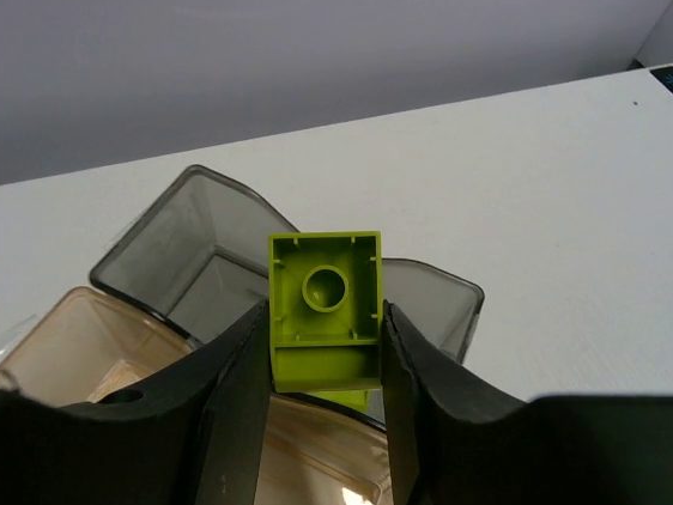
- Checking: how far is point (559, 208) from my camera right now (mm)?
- 333 millimeters
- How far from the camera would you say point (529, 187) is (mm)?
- 343 millimeters
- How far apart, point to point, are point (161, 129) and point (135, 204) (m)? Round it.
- 0.08 meters
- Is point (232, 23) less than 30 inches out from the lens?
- yes
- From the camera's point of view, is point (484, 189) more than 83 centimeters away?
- no
